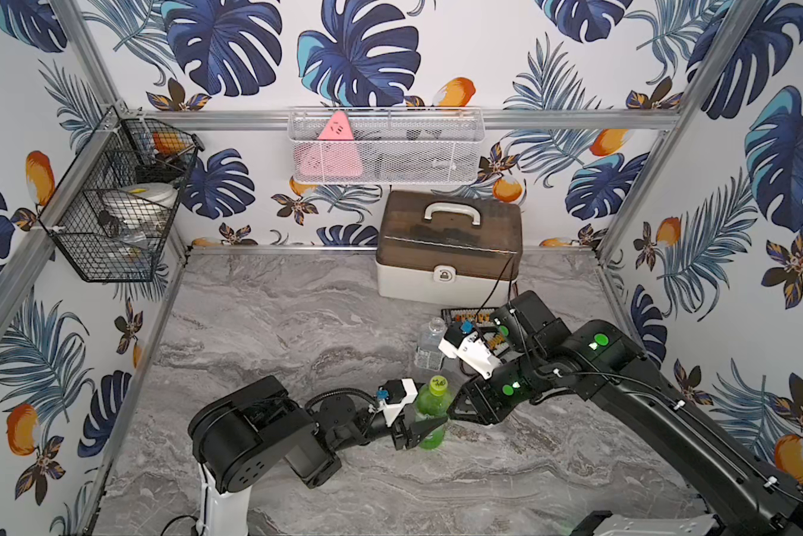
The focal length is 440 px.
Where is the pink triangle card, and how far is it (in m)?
(335, 153), 0.920 m
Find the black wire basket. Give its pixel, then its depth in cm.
(111, 216), 84.1 cm
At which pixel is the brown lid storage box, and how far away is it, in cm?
(431, 248), 96.8 cm
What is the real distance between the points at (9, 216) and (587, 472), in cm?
109.3
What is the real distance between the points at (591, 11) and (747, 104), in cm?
32.7
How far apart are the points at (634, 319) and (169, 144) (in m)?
1.201
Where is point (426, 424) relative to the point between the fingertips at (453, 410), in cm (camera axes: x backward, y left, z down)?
-5.4, 3.6, 3.8
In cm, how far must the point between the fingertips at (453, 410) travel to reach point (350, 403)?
16.4
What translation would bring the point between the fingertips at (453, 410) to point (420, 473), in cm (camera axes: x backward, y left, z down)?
-15.7, 3.5, 16.1
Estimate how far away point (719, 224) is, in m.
0.858
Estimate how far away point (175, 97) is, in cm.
93.2
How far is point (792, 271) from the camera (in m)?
0.704
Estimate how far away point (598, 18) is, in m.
0.817
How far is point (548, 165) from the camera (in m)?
1.066
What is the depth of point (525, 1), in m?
0.796
